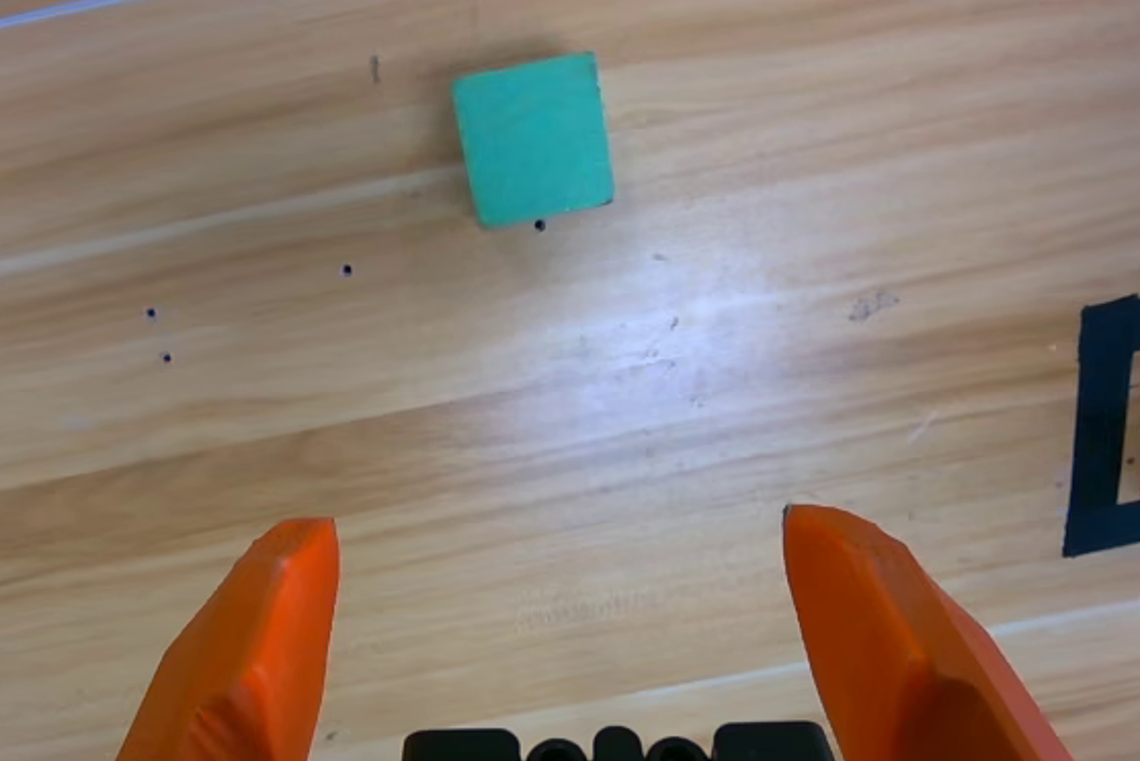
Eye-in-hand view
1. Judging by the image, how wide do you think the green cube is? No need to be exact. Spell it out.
four centimetres
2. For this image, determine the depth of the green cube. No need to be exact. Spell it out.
twenty-two centimetres
